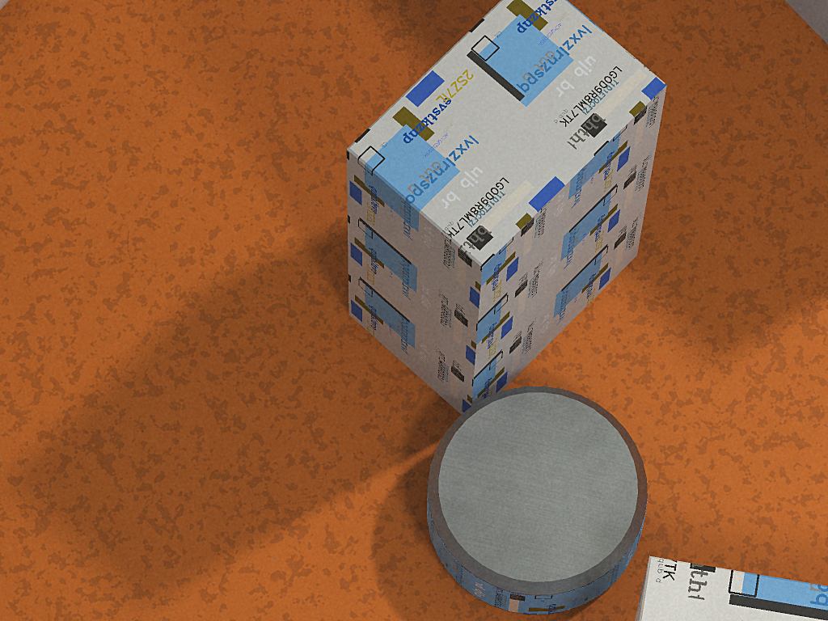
Question: How far from the camera would you say the box @ [500, 196] is? (Unit: metres) Round it. Digits only.
Answer: 1.4

Question: Distance of the point at [13, 18] from camera < 3.2 metres? True or false?
Answer: True

Question: Determine whether the point at [217, 238] is positioned at a distance of less than 0.62 metres from the camera. True or false?
Answer: False

Question: How far away from the viewer does the point at [489, 513] sit? (Unit: metres) Round it. Digits only.
Answer: 1.5

Question: The can @ [536, 500] is how far from the camera? (Unit: metres) Round it. Digits only.
Answer: 1.5

Question: Need depth of the point at [598, 130] from the camera. (Unit: metres) Round it. Digits only.
Answer: 1.4

